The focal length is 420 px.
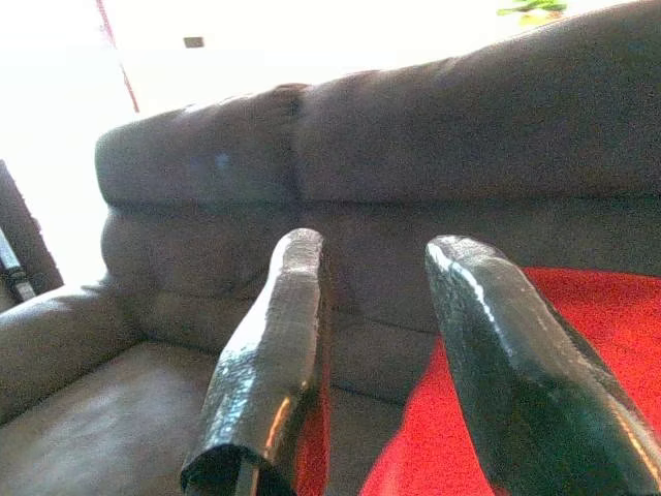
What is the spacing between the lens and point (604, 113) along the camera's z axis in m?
0.452

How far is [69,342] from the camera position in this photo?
0.877m

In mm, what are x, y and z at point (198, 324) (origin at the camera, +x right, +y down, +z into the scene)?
(-273, 170, 855)

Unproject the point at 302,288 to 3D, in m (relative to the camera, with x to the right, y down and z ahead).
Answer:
(-0.005, 0.008, 0.069)

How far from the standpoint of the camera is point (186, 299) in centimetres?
87.3

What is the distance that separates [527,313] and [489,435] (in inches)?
0.84

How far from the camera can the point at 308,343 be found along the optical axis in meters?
0.060

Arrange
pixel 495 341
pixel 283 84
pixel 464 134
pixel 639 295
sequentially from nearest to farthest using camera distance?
pixel 495 341 < pixel 639 295 < pixel 464 134 < pixel 283 84

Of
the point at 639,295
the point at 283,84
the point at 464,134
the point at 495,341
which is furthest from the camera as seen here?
the point at 283,84

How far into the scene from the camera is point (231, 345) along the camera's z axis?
2.43 inches

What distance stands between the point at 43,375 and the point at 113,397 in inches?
7.14

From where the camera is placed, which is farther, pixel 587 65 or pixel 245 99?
pixel 245 99

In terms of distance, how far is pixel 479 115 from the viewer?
0.521m

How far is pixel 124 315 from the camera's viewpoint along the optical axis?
37.64 inches

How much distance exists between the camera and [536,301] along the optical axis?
0.215 ft

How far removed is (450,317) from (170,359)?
876 mm

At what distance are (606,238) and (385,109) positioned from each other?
0.324 m

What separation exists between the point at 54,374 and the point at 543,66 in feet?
3.304

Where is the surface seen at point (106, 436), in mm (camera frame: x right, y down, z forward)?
(-366, 316, 673)

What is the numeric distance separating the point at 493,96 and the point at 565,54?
84 millimetres

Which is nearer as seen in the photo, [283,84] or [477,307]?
[477,307]

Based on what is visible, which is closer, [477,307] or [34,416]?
[477,307]

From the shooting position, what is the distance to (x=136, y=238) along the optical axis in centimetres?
93.7
